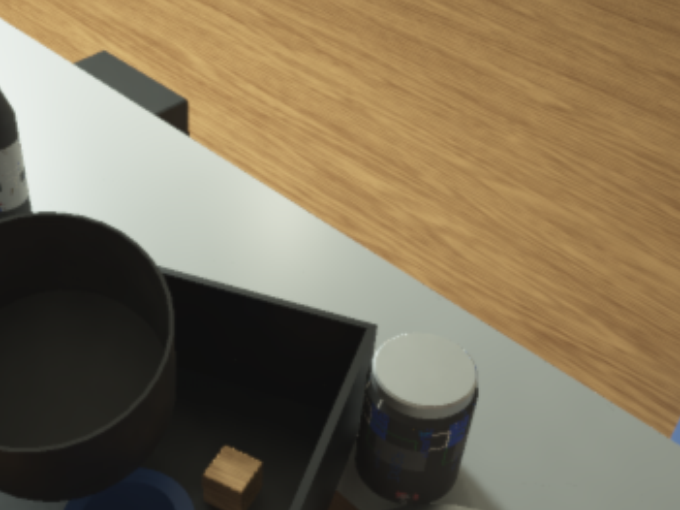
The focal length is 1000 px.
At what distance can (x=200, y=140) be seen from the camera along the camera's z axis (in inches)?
104.23

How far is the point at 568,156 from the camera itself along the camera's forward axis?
2701mm

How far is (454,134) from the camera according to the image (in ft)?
9.000

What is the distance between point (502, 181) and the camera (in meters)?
2.597

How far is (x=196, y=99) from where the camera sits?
9.171ft

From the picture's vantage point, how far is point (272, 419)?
904 millimetres

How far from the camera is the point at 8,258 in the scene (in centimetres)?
79.9
